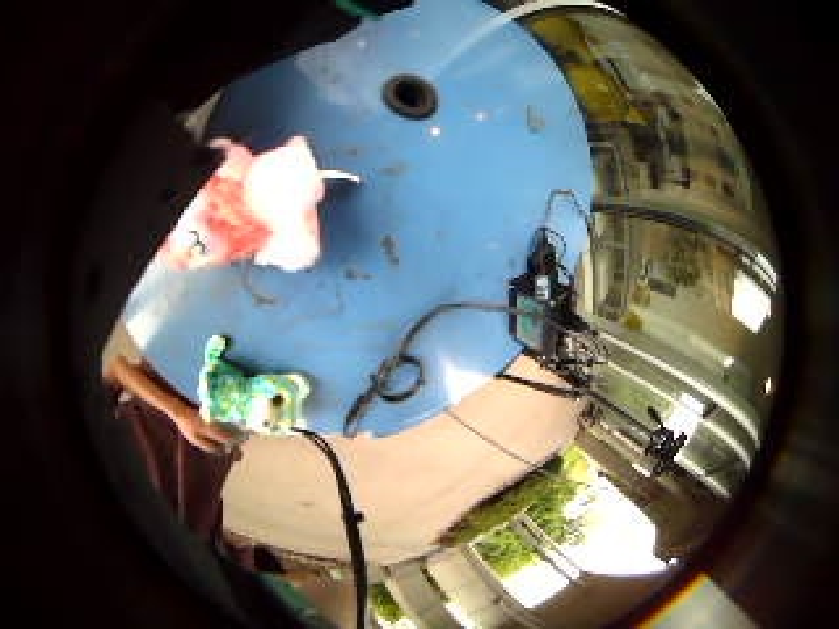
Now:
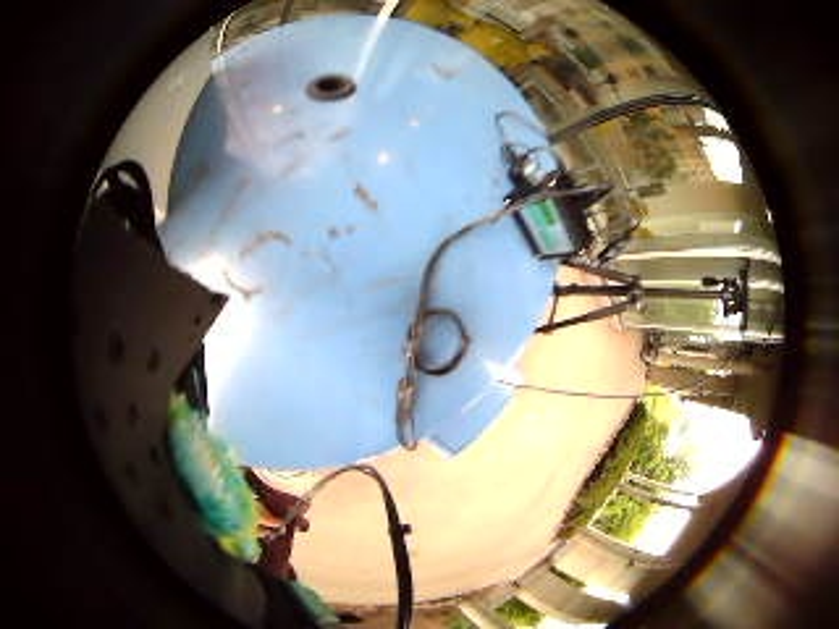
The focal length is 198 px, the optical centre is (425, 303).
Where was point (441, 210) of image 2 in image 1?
[451, 280]
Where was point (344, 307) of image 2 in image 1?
[338, 335]
